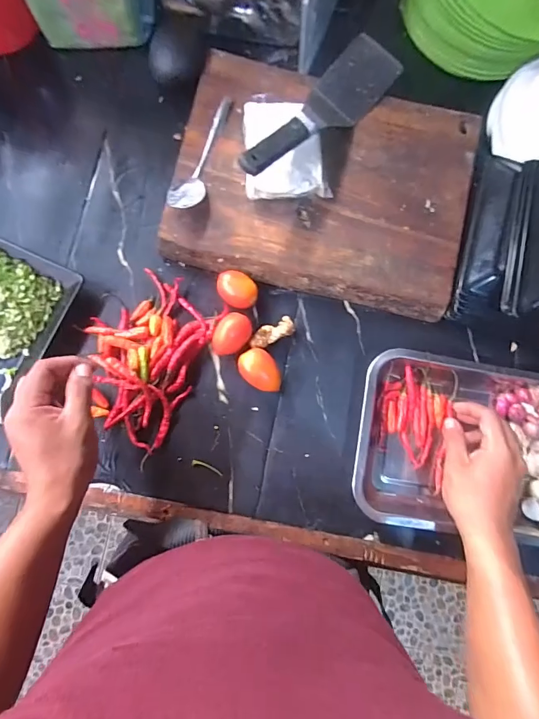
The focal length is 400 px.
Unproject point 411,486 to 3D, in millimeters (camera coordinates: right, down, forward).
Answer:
(180, 161, 507)

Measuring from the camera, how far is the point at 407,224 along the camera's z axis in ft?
1.70

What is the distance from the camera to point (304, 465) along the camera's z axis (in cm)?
49.9

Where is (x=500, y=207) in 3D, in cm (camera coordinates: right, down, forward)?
(28.2, -18.6, 49.1)

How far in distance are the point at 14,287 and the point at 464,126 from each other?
61.2 centimetres

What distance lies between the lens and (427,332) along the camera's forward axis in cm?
54.8

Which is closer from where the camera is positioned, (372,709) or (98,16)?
(372,709)

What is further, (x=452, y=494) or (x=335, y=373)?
(x=335, y=373)

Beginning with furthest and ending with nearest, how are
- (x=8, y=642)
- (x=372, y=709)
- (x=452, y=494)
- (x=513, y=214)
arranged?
(x=513, y=214), (x=452, y=494), (x=8, y=642), (x=372, y=709)

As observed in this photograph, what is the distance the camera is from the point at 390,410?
50.3cm

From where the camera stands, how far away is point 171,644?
0.22 m

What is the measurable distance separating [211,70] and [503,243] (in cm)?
42.4

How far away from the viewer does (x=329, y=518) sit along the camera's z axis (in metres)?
0.49

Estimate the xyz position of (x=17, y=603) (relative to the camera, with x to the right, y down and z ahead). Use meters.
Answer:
(-0.205, 0.199, 0.327)

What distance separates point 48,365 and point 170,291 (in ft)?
0.60

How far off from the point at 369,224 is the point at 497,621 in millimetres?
445

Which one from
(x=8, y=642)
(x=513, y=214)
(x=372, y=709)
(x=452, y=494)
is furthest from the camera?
(x=513, y=214)

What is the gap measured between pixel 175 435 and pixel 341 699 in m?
0.34

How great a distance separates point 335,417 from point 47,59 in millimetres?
617

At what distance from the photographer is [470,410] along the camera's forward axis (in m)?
0.47

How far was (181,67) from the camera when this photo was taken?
52.0cm

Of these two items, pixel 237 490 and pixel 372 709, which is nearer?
pixel 372 709

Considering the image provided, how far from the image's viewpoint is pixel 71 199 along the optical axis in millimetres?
521
